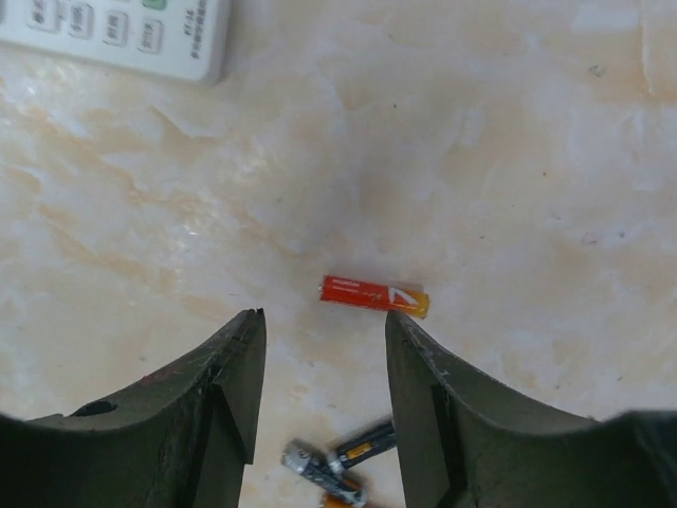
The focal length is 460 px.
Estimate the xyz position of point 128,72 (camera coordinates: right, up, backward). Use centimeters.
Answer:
(-7.7, 6.6, -16.6)

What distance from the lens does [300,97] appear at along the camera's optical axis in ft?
0.559

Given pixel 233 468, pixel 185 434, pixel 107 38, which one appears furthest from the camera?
pixel 107 38

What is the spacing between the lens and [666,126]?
17.9 cm

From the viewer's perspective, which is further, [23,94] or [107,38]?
[23,94]

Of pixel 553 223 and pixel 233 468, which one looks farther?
pixel 553 223

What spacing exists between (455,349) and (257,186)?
107 mm

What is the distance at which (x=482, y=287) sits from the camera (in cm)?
19.1

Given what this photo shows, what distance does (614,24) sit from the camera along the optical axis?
170 mm

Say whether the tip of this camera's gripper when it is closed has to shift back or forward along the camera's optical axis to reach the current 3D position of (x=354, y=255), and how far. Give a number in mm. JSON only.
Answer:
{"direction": "forward", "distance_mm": 36}

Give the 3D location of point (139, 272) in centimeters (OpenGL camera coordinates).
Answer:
(-8.0, -0.7, -18.3)

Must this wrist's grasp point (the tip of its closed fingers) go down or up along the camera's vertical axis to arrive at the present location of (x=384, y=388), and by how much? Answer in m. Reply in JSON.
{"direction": "down", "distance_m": 0.037}

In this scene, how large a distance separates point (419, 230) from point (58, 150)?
142mm

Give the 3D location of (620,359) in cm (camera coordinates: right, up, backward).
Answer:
(12.4, -4.6, -20.1)

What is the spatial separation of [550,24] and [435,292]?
4.32 inches

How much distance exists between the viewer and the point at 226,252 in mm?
183

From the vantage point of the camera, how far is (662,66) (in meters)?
0.174

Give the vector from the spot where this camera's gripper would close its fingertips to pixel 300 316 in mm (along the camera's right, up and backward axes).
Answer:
(-10, -5, -41)

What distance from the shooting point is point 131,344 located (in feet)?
0.623

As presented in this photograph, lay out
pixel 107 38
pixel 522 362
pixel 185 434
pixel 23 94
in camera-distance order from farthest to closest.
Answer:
pixel 522 362, pixel 23 94, pixel 107 38, pixel 185 434

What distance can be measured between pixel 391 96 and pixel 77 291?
147mm

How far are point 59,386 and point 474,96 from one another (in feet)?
0.681

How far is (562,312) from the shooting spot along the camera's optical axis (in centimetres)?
19.5

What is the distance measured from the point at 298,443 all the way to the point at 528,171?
0.496ft

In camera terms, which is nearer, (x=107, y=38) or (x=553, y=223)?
(x=107, y=38)

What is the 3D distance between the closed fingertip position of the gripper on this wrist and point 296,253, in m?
0.043

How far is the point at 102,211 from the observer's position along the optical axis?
17.7cm
